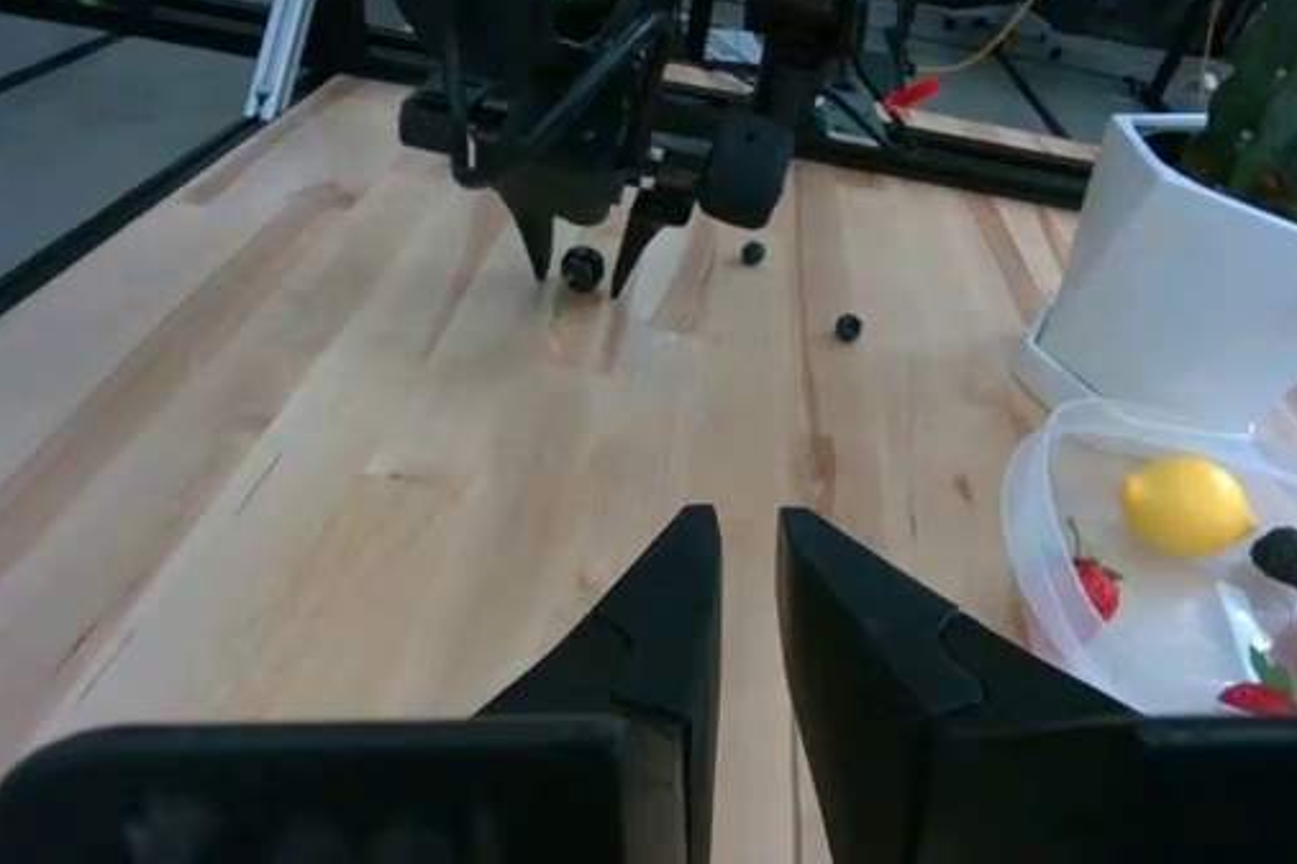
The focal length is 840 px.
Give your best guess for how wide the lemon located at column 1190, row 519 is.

0.050 m

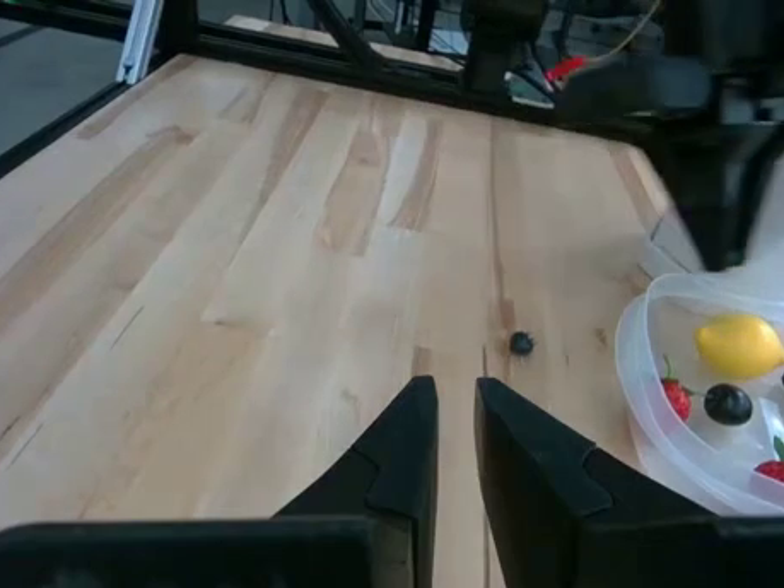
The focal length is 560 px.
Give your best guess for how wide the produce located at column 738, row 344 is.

0.045 m

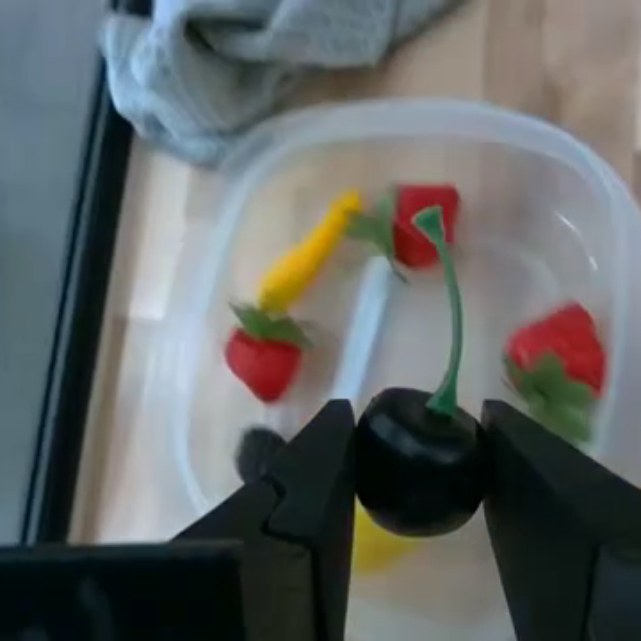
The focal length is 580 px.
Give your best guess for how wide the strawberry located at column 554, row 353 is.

0.029 m

